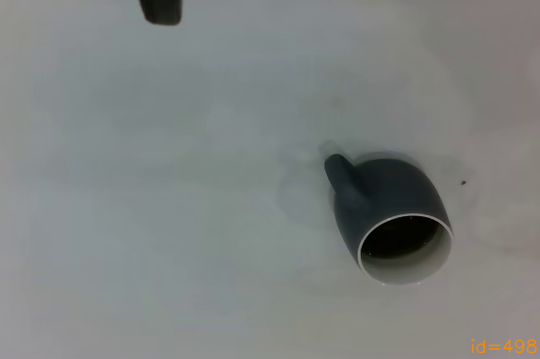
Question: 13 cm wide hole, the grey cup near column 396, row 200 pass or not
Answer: yes

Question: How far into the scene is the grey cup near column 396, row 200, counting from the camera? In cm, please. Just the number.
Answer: 49.2

